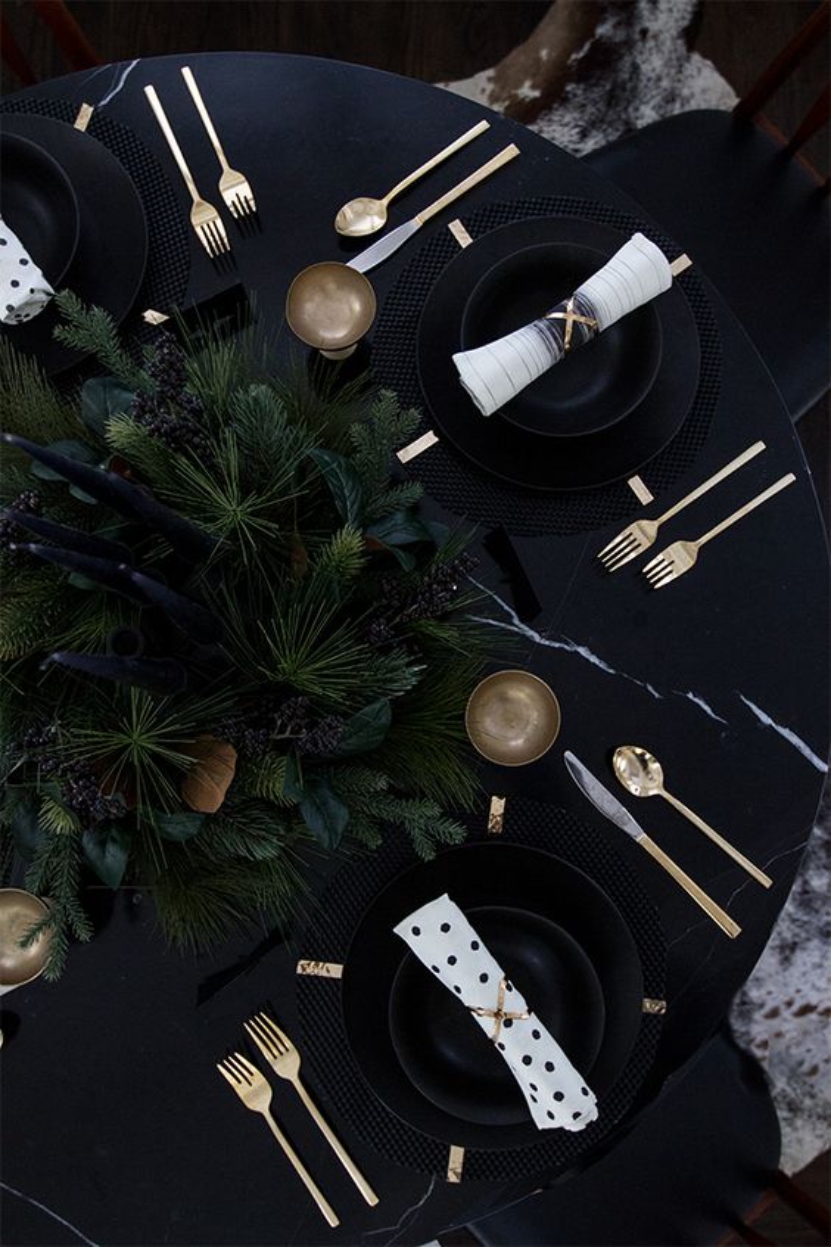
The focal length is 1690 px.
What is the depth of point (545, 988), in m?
1.567
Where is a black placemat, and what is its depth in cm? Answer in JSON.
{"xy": [335, 1036], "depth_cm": 157.5}
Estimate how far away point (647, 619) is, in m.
1.631
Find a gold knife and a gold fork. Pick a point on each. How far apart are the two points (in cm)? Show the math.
Gold knife: pixel (646, 840), depth ≈ 158.9 cm
Gold fork: pixel (292, 1073), depth ≈ 157.4 cm
Gap across the image ≈ 39.4 cm
Depth gap = 158.9 − 157.4 = 1.5 cm
Total distance = √(gap across the image² + depth gap²) = √(39.4² + 1.5²) = 39.4 cm
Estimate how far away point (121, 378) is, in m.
1.372
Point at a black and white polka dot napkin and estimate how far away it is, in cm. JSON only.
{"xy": [501, 1014], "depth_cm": 150.5}
